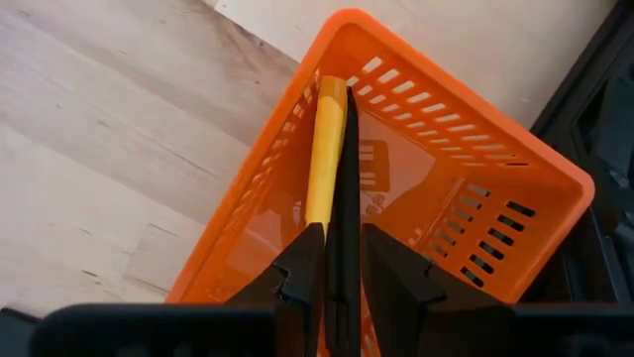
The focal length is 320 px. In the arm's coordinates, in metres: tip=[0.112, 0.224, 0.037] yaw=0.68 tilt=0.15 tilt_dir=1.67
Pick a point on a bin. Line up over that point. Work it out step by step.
Bin: at (466, 149)
Where the gripper would land: (344, 231)
Gap right in the picture: about 0.054 m
Gap up in the picture: about 0.026 m
Picture right, in the arm's axes = (cos(yaw), sin(yaw)) = (cos(0.68), sin(0.68)) = (0.778, 0.629)
Picture up, in the arm's axes = (-sin(yaw), cos(yaw)) = (-0.629, 0.778)
Move = gap right * picture right + gap up * picture up = 0.054 * (0.778, 0.629) + 0.026 * (-0.629, 0.778) = (0.026, 0.054) m
New position = tip + move = (0.112, 0.224) + (0.026, 0.054) = (0.138, 0.278) m
Distance to move = sqrt(0.026^2 + 0.054^2) = 0.060 m
Lined up before moving (within 0.02 m)? 0.060 >= 0.02, so no
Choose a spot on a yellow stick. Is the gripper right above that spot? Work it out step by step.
Yellow stick: at (325, 149)
Where the gripper would land: (344, 231)
Gap right in the picture: about -0.006 m
Gap up in the picture: about 0.028 m
Picture right, in the arm's axes = (cos(yaw), sin(yaw)) = (cos(0.68), sin(0.68)) = (0.778, 0.629)
Picture up, in the arm's axes = (-sin(yaw), cos(yaw)) = (-0.629, 0.778)
Move = gap right * picture right + gap up * picture up = -0.006 * (0.778, 0.629) + 0.028 * (-0.629, 0.778) = (-0.022, 0.018) m
New position = tip + move = (0.112, 0.224) + (-0.022, 0.018) = (0.090, 0.242) m
Distance to move = sqrt((-0.022)^2 + 0.018^2) = 0.028 m
Lined up (within 0.02 m)? 0.028 >= 0.02, so no
